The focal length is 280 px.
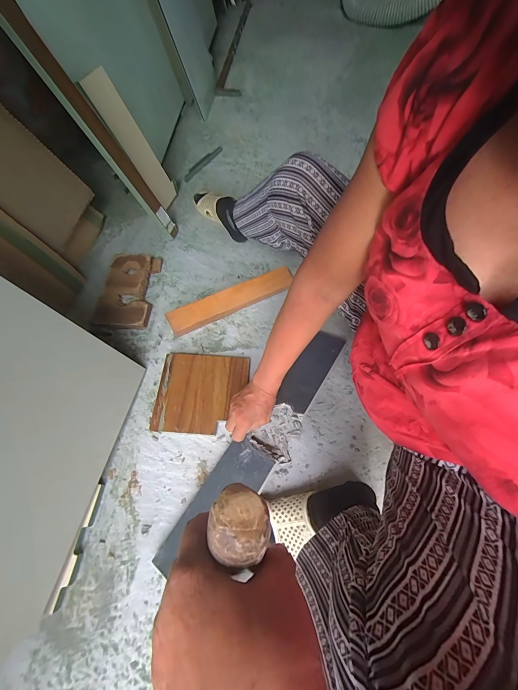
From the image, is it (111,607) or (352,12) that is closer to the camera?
(111,607)

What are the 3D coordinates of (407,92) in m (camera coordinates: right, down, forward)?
(0.091, -0.155, 0.175)

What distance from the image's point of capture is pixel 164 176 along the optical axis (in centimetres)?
86.1

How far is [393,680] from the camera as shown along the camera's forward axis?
0.519ft

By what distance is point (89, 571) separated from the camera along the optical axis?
0.473m

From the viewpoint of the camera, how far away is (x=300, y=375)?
587 millimetres

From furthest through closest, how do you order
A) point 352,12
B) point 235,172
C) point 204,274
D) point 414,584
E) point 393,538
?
point 352,12, point 235,172, point 204,274, point 393,538, point 414,584

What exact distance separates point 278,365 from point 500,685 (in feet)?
1.142

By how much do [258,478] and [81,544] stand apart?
0.321 meters

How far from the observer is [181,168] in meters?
0.958

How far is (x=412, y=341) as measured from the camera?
8.22 inches

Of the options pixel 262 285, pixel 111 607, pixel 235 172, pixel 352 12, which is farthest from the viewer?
pixel 352 12

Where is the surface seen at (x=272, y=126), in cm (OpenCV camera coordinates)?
(5.5, -90.3, 117.7)

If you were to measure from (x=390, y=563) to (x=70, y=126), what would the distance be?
1213 mm

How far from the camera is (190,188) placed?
927 mm

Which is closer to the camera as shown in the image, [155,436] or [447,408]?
[447,408]

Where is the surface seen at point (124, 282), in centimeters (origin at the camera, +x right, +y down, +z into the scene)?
(-34.3, -15.9, 72.8)

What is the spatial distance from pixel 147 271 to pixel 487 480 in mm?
771

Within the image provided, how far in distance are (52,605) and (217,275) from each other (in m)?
0.700

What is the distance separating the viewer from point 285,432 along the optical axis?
575mm

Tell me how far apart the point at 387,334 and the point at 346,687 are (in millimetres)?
241

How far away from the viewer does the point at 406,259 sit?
0.202 metres

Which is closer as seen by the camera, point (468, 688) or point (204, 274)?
point (468, 688)
